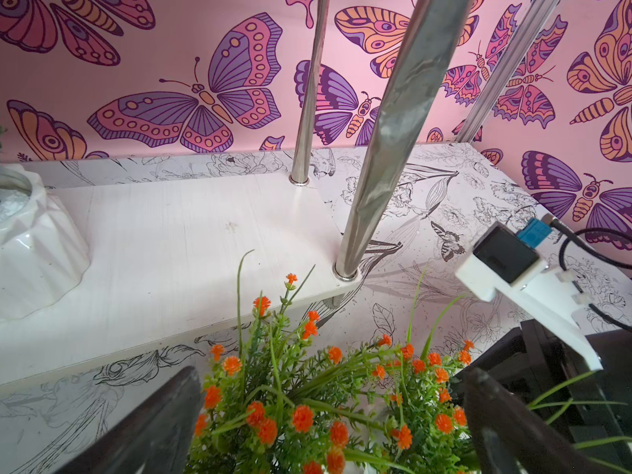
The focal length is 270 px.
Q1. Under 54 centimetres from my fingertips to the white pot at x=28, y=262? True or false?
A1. True

